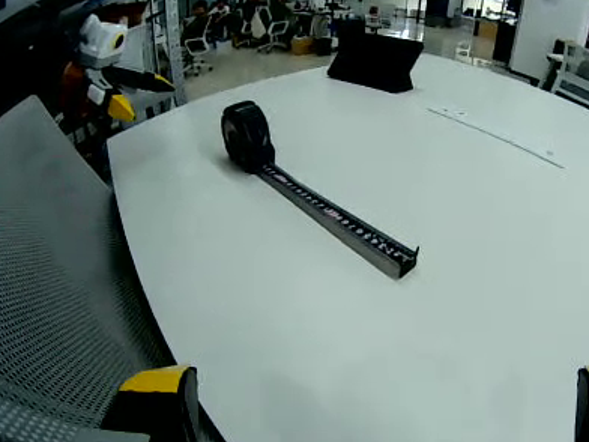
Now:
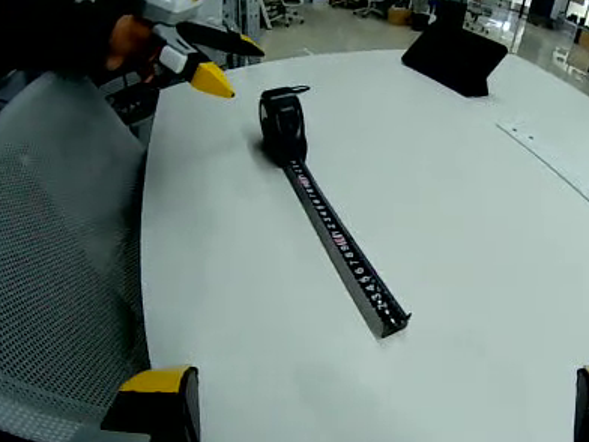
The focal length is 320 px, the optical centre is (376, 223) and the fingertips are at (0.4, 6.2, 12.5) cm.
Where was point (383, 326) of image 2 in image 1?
[397, 267]
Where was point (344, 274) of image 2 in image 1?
[344, 237]
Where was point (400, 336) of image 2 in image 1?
[414, 272]
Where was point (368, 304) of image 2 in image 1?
[377, 253]
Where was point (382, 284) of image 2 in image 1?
[384, 236]
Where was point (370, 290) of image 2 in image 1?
[375, 243]
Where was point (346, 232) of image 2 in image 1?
[336, 206]
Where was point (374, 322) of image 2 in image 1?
[387, 266]
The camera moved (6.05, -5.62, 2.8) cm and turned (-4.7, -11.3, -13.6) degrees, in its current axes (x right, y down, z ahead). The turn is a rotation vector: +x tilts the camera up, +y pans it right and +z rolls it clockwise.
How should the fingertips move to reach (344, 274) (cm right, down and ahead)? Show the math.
Same point in image 1: (344, 237)
Lens distortion: small
Without the rotation = (344, 237) rotated by (4.7, 11.3, 13.6) degrees = (407, 210)
Shift in y = 210 − 274 = -64 px
Pixels from centre = 210 − 223 = -13 px
Depth = (focal length × move down − pixels from centre × move ahead) ÷ shift = (320 × (-5.62) − (-13) × 2.8) ÷ (-64) = (-1798.4 − (-36.4)) ÷ (-64) = -1762 ÷ (-64) = 27.5 cm
Right of the camera = (x − centre x) × depth ÷ focal length = (344 − 376) × 27.5 ÷ 320 = -2.8 cm
Down from the camera = (y − centre y) × depth ÷ focal length = (274 − 223) × 27.5 ÷ 320 = 4.4 cm
Offset = (right, down, depth) − fingertips = (-2.8, 4.4, 27.5) − (0.4, 6.2, 12.5) = (-3.2, -1.8, 15.0) cm
Would the fingertips close on that exact spot? no
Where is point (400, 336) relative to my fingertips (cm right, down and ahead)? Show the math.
Same point in image 1: (414, 272)
Lens distortion: small
Without the rotation = (414, 272) rotated by (4.7, 11.3, 13.6) degrees = (469, 262)
Shift in y = 262 − 336 = -74 px
Pixels from centre = 262 − 223 = 39 px
Depth = (focal length × move down − pixels from centre × move ahead) ÷ shift = (320 × (-5.62) − 39 × 2.8) ÷ (-74) = (-1798.4 − 109.2) ÷ (-74) = -1907.6 ÷ (-74) = 25.8 cm
Right of the camera ≈ 2.0 cm
Down from the camera ≈ 9.5 cm
Offset = (right, down, depth) − fingertips = (2.0, 9.5, 25.8) − (0.4, 6.2, 12.5) = (1.6, 3.3, 13.3) cm
Would the fingertips close on that exact spot? no
